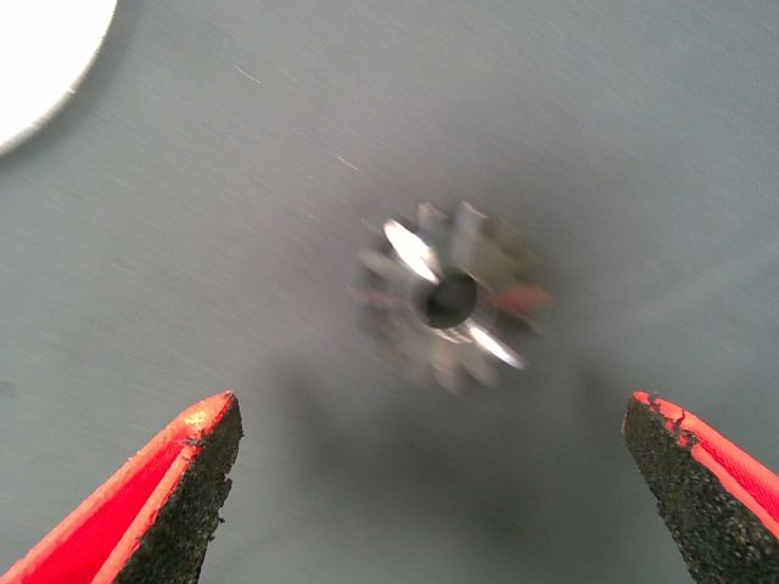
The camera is 12.5 cm above the table.
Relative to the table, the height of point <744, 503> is 6.7 cm.
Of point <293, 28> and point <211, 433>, point <211, 433> is higher.
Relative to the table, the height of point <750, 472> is 6.3 cm.
